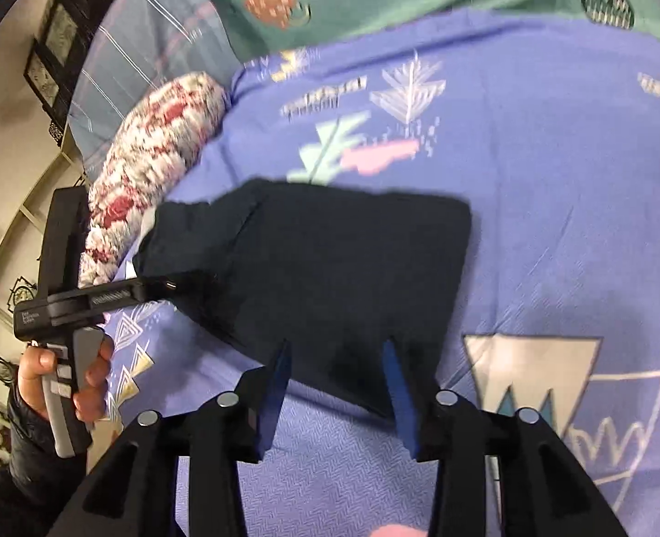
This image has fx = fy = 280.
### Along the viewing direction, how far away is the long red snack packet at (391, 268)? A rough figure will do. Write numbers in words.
no long red snack packet visible

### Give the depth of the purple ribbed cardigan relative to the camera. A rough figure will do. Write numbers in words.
not visible

### Does the photo show a purple printed bedsheet?
yes

### Point to the floral pillow.
(159, 158)

### Please report the distance between the lens and the black pants at (343, 273). A rough figure will do. Write numbers in words.
eighteen centimetres

